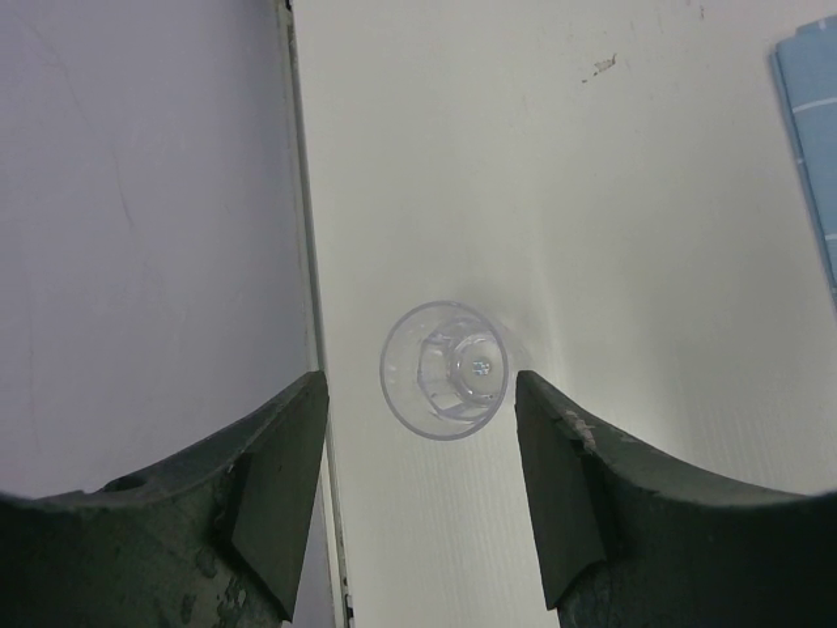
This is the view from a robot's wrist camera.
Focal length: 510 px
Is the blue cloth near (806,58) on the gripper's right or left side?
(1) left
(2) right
2
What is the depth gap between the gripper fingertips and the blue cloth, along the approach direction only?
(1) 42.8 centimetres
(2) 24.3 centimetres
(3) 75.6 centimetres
2
